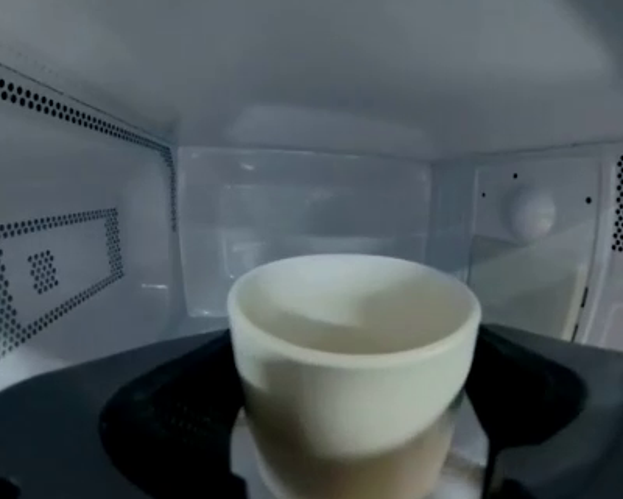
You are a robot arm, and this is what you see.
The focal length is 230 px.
1. Can you tell how far the surface at (x=376, y=404) is from the camera?
5.8 cm.
2. How far is the surface at (x=332, y=268) to the surface at (x=259, y=158)?
16.5 cm.
3. What is the distance between the camera and the surface at (x=257, y=279)?
10.0 cm.
4. How much distance lies between the surface at (x=376, y=404) and the surface at (x=463, y=233), point to point?
20.6 cm.
